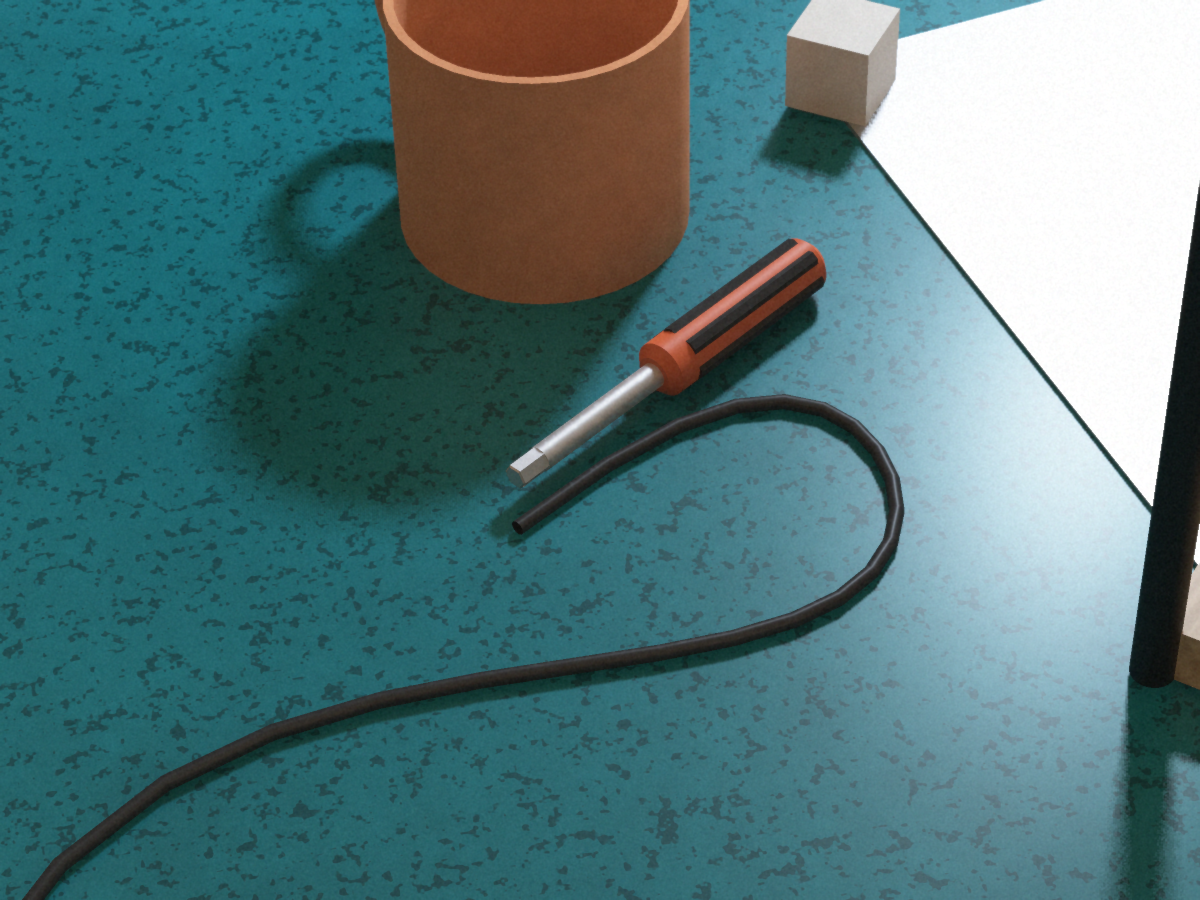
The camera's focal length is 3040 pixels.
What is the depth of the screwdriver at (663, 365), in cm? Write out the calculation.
Real size ≈ 1.7 cm
Opposite edges: (647, 343), (682, 390)
Apparent size = √((682 − 647)² + (390 − 343)²) = 59 px
Depth = focal length × real size ÷ apparent size = 3040 × 1.7 ÷ 59 = 87.6 cm
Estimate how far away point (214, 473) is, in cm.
85.2
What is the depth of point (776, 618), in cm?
80.1
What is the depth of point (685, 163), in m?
0.91
